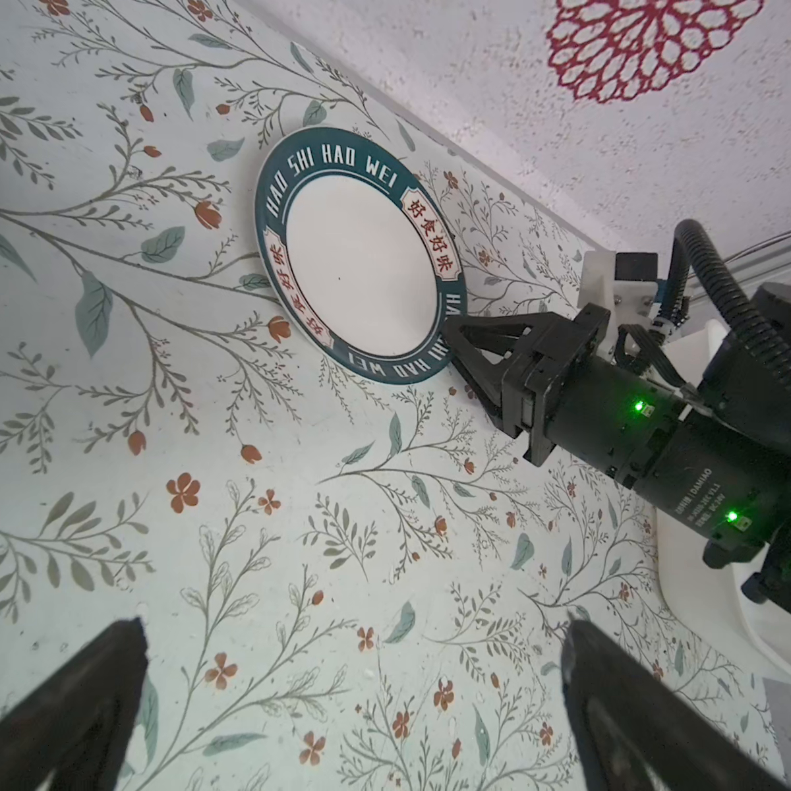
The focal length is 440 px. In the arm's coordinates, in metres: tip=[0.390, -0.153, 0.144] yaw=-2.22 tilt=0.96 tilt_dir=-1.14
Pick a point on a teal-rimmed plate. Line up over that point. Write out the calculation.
Teal-rimmed plate: pixel (356, 242)
Where the gripper would land: (190, 598)
Gap right in the picture ~ 0.086 m
Gap up in the picture ~ 0.212 m
Picture right, in the arm's axes = (cos(yaw), sin(yaw)) = (cos(-2.22), sin(-2.22)) = (-0.605, -0.797)
Picture up, in the arm's axes = (-sin(yaw), cos(yaw)) = (0.797, -0.605)
Move = gap right * picture right + gap up * picture up = 0.086 * (-0.605, -0.797) + 0.212 * (0.797, -0.605) = (0.117, -0.197) m
Target = tip + move = (0.390, -0.153) + (0.117, -0.197) = (0.507, -0.350) m
Length of the move = sqrt(0.117**2 + (-0.197)**2) = 0.229 m
Lined up to begin with (within 0.02 m)? 0.229 >= 0.02, so no
